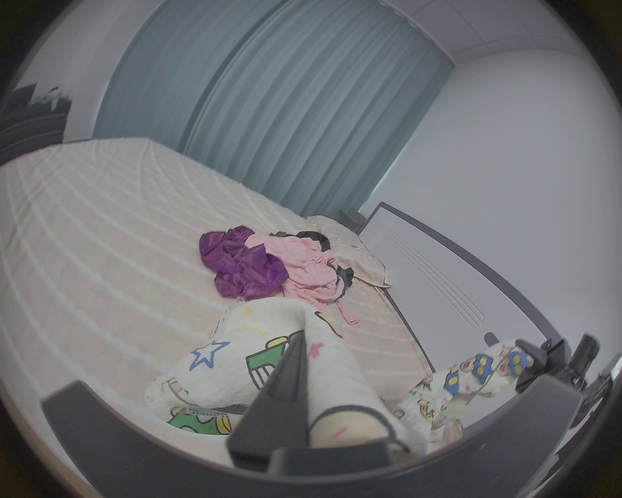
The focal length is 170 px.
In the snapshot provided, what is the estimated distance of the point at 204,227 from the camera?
1.622 feet

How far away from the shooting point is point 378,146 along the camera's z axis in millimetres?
1382

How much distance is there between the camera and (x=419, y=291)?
71.5 centimetres

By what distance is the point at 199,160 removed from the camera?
1221 mm

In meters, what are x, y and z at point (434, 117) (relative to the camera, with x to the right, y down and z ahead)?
(1.141, -1.200, 1.068)

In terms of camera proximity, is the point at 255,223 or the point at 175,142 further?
the point at 175,142

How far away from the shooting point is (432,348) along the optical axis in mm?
530

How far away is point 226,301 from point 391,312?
75.6cm

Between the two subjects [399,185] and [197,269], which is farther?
[399,185]

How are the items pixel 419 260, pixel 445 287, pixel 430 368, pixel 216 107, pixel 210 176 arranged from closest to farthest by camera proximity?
pixel 430 368
pixel 445 287
pixel 419 260
pixel 210 176
pixel 216 107

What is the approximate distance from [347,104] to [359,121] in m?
0.188

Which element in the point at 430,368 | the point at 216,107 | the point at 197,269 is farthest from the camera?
the point at 216,107

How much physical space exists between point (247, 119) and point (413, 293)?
1.697 meters

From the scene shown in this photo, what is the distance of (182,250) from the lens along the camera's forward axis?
0.364 meters

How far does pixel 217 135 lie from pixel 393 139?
1.608 m

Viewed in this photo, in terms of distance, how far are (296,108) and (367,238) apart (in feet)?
4.012

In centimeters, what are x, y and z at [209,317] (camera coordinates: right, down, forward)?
(-19.6, 13.3, 28.3)

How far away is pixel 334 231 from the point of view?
3.446 ft

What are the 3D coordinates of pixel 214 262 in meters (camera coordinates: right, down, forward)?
(-0.228, 0.034, 0.368)

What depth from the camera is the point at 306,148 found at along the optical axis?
1305mm

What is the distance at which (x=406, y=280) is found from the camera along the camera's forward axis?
0.807 m

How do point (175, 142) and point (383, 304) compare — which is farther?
point (175, 142)

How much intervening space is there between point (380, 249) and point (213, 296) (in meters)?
1.030
